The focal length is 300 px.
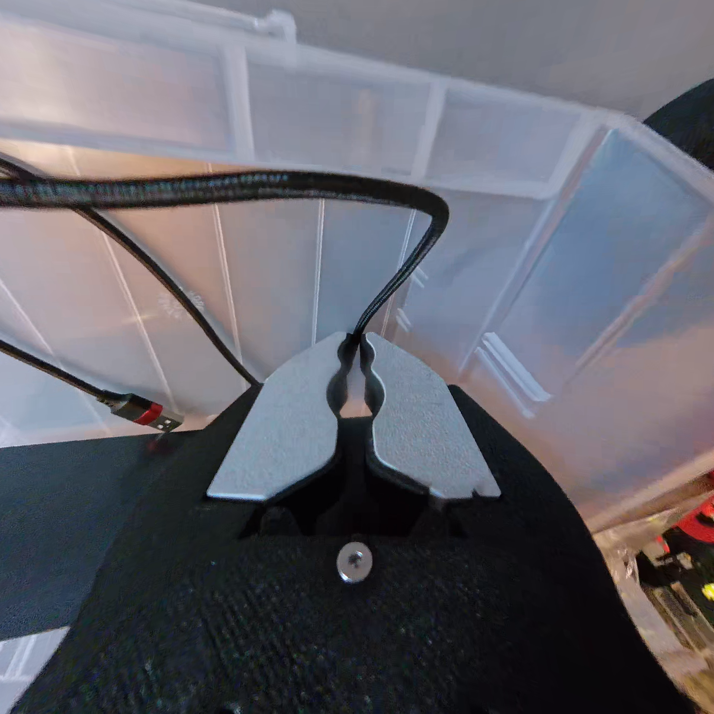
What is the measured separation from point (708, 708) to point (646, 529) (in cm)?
235.5

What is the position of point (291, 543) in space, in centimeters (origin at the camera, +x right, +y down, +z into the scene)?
(-1.1, 3.2, 5.2)

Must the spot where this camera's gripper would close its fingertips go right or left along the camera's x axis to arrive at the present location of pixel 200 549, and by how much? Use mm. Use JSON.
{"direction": "left", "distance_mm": 28}

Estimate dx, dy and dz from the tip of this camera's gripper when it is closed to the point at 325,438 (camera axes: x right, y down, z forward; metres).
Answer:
(-0.008, 0.030, -0.067)

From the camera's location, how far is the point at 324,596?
0.150ft

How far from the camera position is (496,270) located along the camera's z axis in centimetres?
10.2

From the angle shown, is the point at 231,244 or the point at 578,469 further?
the point at 231,244

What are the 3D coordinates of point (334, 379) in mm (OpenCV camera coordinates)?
(-7, 7, 98)

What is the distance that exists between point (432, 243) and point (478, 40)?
54 millimetres

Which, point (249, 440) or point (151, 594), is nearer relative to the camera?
point (151, 594)

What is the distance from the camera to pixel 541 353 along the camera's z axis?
0.074m

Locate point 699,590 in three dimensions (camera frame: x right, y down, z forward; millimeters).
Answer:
(4729, 3229, 4138)

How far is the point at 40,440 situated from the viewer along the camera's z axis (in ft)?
0.499

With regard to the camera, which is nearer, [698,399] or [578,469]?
[698,399]

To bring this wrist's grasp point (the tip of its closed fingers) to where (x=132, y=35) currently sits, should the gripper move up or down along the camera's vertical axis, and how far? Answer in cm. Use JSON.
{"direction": "up", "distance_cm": 3.2}

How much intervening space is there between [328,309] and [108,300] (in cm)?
8.4

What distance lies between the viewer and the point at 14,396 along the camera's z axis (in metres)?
0.131

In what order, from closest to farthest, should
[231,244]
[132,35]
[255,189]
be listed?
[132,35]
[255,189]
[231,244]

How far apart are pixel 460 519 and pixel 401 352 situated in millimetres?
61

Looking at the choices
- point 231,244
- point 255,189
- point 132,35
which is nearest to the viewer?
point 132,35

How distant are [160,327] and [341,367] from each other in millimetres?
81

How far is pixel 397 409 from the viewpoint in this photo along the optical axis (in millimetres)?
86

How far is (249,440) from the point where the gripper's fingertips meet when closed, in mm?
79

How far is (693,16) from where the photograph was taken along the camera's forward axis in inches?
3.60

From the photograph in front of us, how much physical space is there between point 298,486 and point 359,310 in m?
0.092

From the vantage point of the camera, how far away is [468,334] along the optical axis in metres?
0.118

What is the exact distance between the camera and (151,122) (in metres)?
0.045
